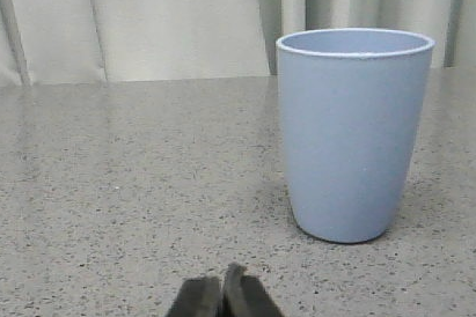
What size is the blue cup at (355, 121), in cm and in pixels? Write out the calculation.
Real span ≈ 12.0 cm
Endpoints: (355, 29), (355, 242)
Apparent span = 242 - 29 = 213 px
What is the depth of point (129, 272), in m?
0.29
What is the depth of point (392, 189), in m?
0.30
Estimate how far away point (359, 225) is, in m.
0.30
